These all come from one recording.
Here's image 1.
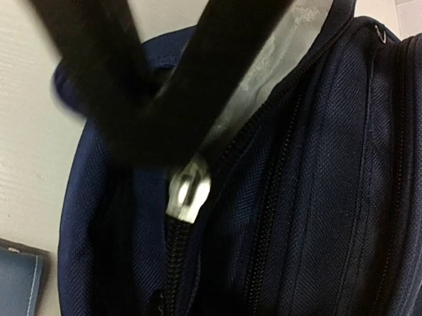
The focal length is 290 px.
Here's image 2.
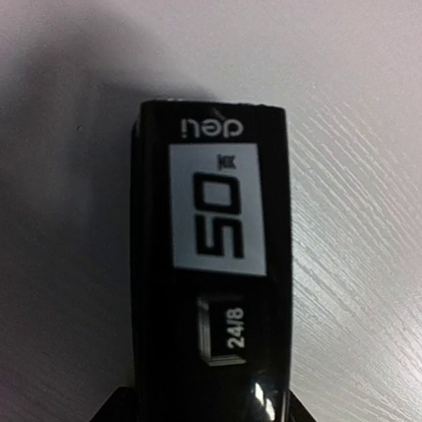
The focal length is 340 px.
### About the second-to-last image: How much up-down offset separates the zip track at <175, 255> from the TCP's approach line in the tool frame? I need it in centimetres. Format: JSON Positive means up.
{"up_cm": 3.4}

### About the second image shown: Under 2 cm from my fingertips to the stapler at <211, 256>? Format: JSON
{"value": false}

